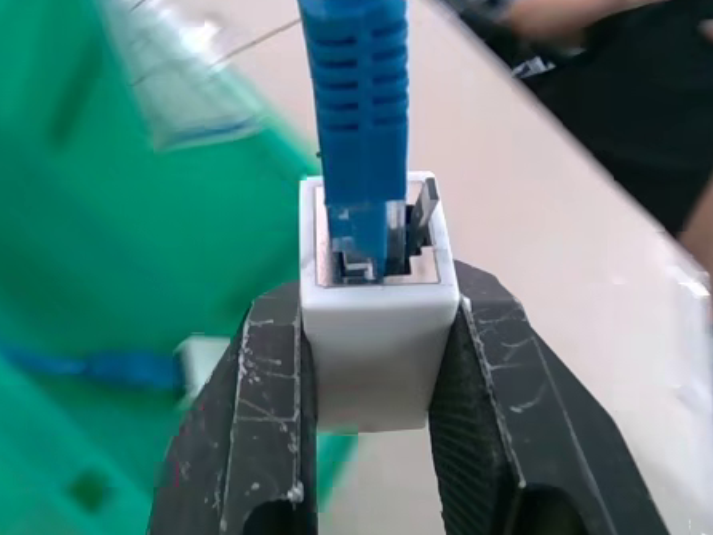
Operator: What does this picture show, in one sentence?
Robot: A black gripper holds a small white connector block with a blue cable plug at its opening, above a pale surface and a green object.
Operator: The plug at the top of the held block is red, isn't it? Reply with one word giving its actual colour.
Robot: Blue
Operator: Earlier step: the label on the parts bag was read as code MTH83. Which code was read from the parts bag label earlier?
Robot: Code MTH83
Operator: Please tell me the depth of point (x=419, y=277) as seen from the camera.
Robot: 0.077 meters
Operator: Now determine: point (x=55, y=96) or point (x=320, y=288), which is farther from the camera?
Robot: point (x=55, y=96)
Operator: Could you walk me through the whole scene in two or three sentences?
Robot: Two scuffed black gripper fingers hold a small white block with a blue cable plug at its top opening. Below is a pale surface with a bright green object on the left, where another blue cable with a white end is blurred. Part of a person in dark clothing is visible at the upper right.
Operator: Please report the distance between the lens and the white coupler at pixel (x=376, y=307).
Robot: 0.075 meters
